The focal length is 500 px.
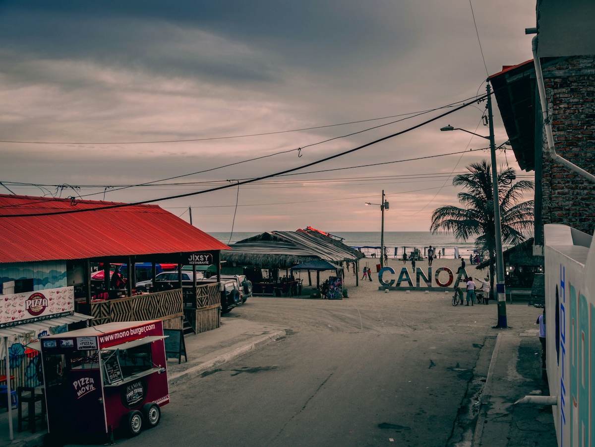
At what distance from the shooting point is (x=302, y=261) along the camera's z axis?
34844 mm

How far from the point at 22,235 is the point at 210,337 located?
8.01m

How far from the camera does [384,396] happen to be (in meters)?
11.8

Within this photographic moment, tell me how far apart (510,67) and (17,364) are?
14.5m

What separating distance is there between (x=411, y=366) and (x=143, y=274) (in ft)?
106

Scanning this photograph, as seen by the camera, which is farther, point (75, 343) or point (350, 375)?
point (350, 375)

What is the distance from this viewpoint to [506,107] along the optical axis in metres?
15.3

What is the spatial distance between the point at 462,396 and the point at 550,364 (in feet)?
9.09

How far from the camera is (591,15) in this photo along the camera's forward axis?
7852mm

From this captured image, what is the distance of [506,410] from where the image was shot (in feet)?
34.1

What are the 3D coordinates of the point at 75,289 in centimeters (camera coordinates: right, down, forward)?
(-945, 281, 2133)

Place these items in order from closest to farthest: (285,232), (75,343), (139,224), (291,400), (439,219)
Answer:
1. (75,343)
2. (291,400)
3. (139,224)
4. (439,219)
5. (285,232)

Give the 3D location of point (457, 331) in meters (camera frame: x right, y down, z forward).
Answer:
(6.62, 4.43, 20.72)

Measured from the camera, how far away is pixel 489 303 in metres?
29.4

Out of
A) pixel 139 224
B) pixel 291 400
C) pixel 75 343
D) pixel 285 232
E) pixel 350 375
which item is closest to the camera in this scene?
pixel 75 343

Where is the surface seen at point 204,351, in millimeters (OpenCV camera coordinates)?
(-3090, 4260, 16688)

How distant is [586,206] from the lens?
1185cm

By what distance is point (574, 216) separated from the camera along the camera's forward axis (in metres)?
11.9

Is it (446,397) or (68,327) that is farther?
(68,327)

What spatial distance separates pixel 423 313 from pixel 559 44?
61.3ft

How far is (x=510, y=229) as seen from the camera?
31.0 meters

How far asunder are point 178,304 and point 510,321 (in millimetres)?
14734

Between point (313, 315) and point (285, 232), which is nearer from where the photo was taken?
point (313, 315)
